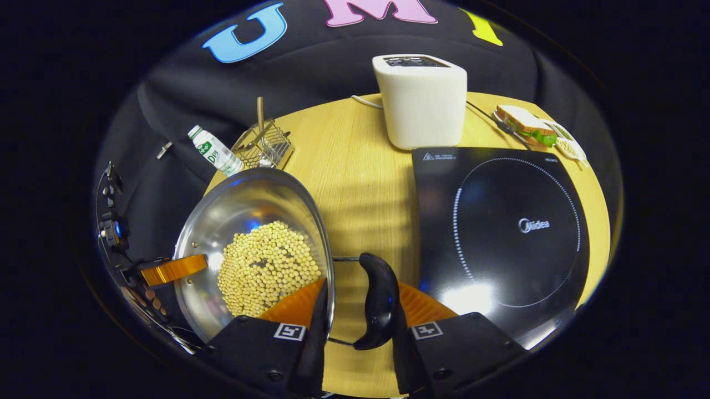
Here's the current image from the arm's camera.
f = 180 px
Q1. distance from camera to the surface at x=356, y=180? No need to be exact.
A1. About 29cm

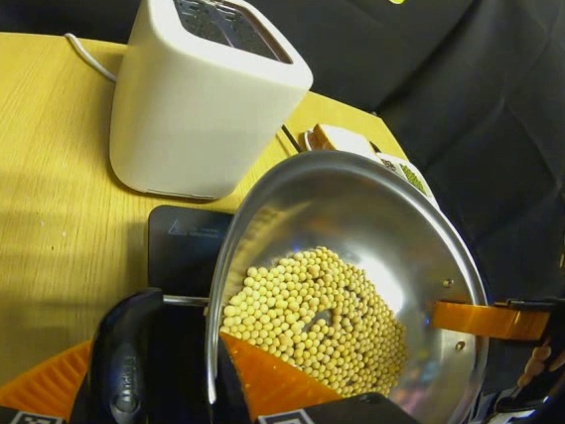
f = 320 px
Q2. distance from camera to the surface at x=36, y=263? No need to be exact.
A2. About 18cm

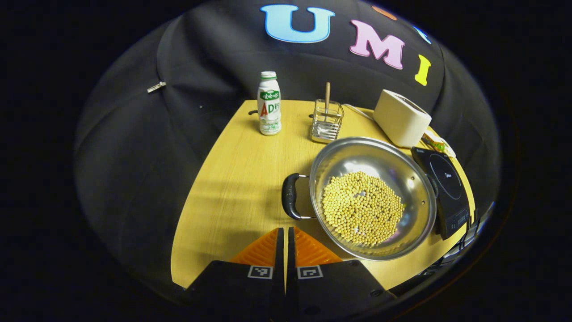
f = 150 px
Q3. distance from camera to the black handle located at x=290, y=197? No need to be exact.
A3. About 18cm

